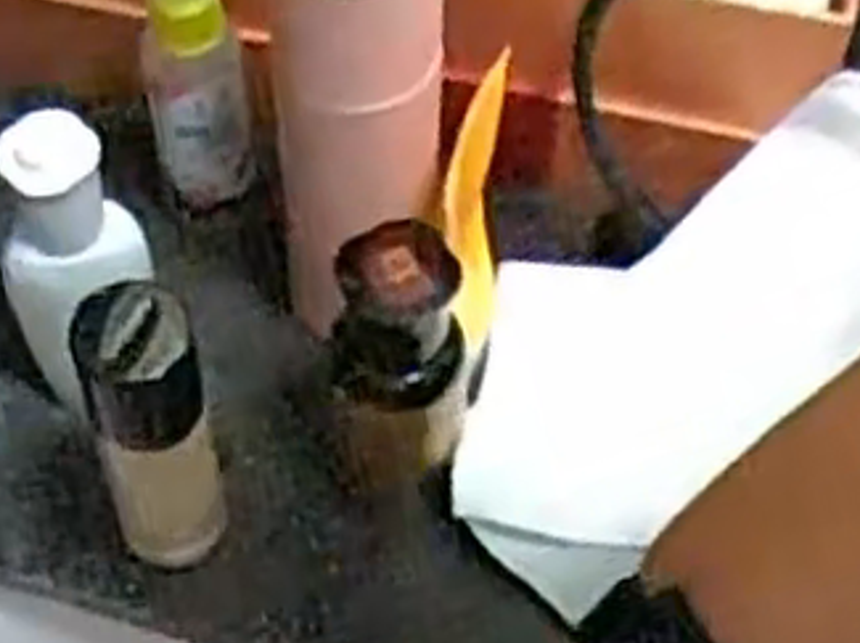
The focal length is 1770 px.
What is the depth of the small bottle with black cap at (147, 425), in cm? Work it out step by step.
Opposite edges: (120, 284), (183, 570)
Physical size ≈ 8.6 cm
Size in the image = √((183 − 120)² + (570 − 284)²) = 293 px
Distance = focal length × physical size / size in the image = 1770 × 8.6 / 293 = 52.0 cm
